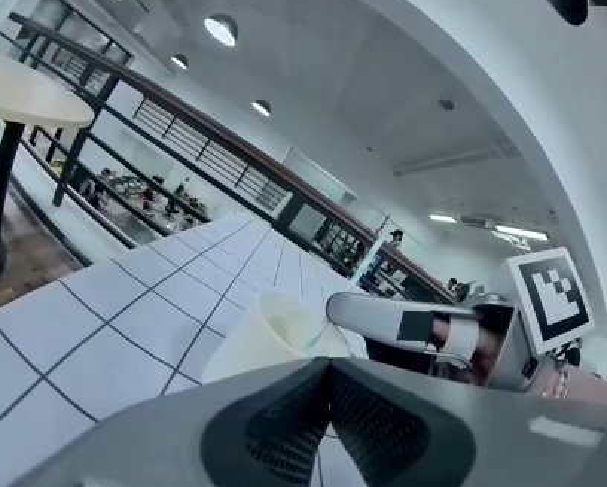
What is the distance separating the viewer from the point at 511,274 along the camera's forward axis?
0.429ft

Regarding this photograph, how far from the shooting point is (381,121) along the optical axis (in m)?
4.206

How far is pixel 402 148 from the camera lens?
4548 mm

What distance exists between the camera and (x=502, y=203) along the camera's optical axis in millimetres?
3520

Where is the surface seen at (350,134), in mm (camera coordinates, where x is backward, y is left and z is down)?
(-5110, -1111, -2670)

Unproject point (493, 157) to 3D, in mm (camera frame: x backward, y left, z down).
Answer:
(-2818, -3063, -1455)

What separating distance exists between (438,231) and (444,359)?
6444mm

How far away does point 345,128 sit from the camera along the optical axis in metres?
5.077

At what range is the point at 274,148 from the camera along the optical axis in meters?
5.375

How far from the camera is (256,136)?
17.415 feet

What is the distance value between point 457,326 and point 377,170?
18.902 ft

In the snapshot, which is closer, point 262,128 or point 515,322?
point 515,322

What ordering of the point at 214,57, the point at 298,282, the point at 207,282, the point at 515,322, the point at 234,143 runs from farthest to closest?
the point at 214,57
the point at 234,143
the point at 298,282
the point at 207,282
the point at 515,322

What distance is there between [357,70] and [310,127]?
6.460ft

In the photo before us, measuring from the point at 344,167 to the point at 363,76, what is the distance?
2.214m

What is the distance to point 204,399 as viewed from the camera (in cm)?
6.8

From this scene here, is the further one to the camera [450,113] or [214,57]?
[214,57]

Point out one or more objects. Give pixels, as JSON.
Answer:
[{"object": "cup", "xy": [278, 328]}]
